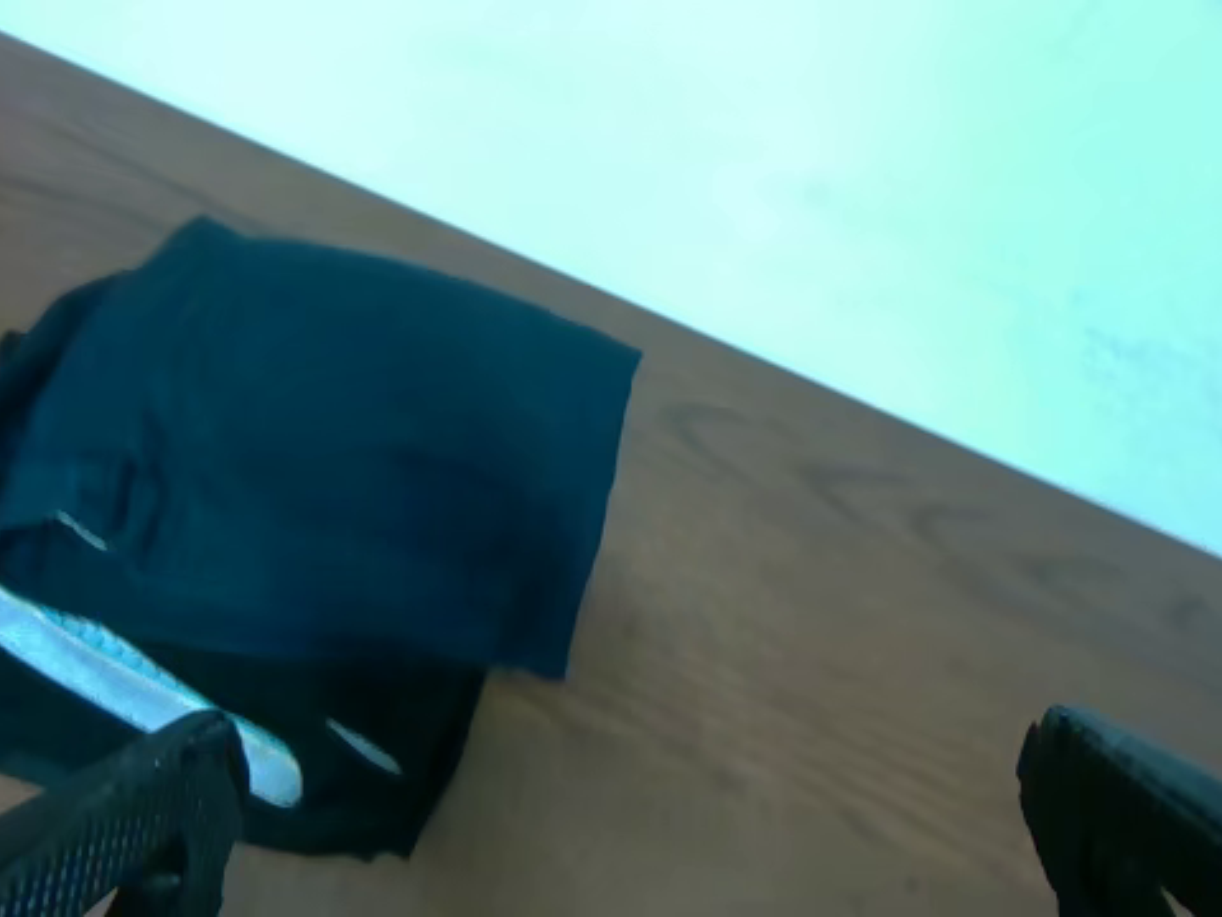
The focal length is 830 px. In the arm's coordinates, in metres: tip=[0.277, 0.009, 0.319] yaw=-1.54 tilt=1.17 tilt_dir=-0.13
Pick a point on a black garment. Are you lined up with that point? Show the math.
Black garment: at (294, 416)
Spot straight below the gripper: below the image
Error right in the image ≈ -0.084 m
Error up in the image ≈ 0.236 m
Image right, in the arm's axes = (cos(yaw), sin(yaw)) = (cos(-1.54), sin(-1.54)) = (0.031, -1.000)
Image up, in the arm's axes = (-sin(yaw), cos(yaw)) = (1.000, 0.031)
Move = error right · image right + error up · image up = -0.084 · (0.031, -1.000) + 0.236 · (1.000, 0.031) = (0.233, 0.091) m
Target = tip + move = (0.277, 0.009) + (0.233, 0.091) = (0.510, 0.100) m
Distance to move = √(0.233² + 0.091²) = 0.250 m
Lined up (within 0.02 m)? 0.250 ≥ 0.02, so no
